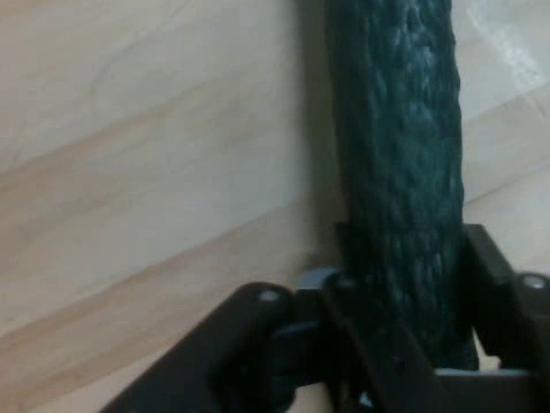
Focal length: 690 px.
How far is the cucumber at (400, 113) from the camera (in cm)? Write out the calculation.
Physical size ≈ 3.1 cm
Endpoints: (335, 120), (460, 108)
Size in pixels = √((460 − 335)² + (120 − 108)²) = 126 px
Distance = focal length × physical size / size in pixels = 690 × 3.1 / 126 = 17.0 cm
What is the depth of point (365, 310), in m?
0.122
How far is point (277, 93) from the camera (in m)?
0.229
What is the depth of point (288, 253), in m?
0.219
